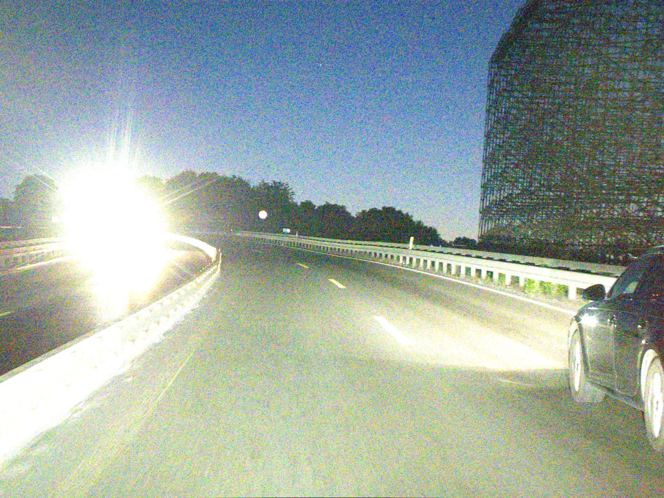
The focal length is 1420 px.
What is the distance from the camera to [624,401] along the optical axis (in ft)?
36.9

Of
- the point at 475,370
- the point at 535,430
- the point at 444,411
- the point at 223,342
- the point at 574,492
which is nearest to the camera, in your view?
the point at 574,492

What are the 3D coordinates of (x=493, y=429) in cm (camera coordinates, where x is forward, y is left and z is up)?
(1085, -123, -137)

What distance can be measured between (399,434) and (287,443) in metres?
0.99

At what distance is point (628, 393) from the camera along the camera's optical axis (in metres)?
11.0

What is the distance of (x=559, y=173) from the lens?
73760 mm

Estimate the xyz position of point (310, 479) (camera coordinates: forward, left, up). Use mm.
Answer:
(8652, 130, -1393)

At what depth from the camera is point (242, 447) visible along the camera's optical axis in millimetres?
9786

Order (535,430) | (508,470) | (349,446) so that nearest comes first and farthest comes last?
(508,470), (349,446), (535,430)

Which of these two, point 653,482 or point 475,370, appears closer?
point 653,482

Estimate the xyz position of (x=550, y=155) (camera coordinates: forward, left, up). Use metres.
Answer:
(79.24, -12.18, 5.16)

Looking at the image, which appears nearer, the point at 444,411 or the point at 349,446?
the point at 349,446

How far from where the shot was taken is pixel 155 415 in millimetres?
11487

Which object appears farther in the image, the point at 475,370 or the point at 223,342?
the point at 223,342

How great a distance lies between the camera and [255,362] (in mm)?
16010

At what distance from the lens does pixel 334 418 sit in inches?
446

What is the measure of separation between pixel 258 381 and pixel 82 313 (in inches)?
436

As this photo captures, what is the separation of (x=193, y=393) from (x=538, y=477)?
191 inches

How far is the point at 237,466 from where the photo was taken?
358 inches

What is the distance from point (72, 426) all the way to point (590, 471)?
4.03 metres

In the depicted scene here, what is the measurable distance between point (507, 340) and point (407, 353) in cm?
269

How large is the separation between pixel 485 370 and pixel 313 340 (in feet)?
13.3

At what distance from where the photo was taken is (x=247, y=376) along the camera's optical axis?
14.5 m
